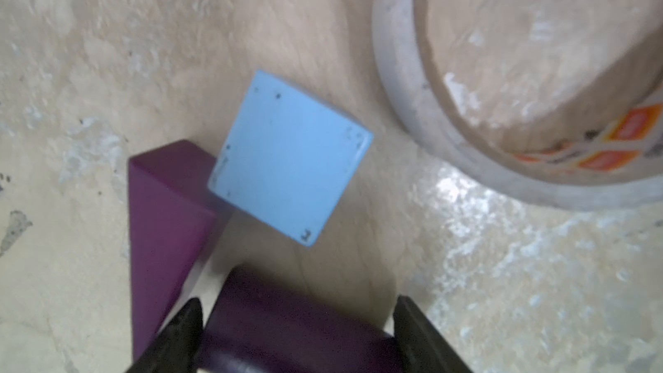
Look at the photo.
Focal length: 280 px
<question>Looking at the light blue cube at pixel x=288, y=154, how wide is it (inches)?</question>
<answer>roughly 1.2 in</answer>
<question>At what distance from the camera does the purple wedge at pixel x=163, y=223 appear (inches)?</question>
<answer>roughly 2.8 in</answer>
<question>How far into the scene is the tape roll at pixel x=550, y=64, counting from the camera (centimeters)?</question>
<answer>roughly 7.9 cm</answer>
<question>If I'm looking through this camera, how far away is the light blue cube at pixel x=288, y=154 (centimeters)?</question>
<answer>roughly 6.6 cm</answer>
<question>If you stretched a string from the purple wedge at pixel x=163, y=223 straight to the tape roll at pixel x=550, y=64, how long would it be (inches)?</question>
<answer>roughly 4.5 in</answer>
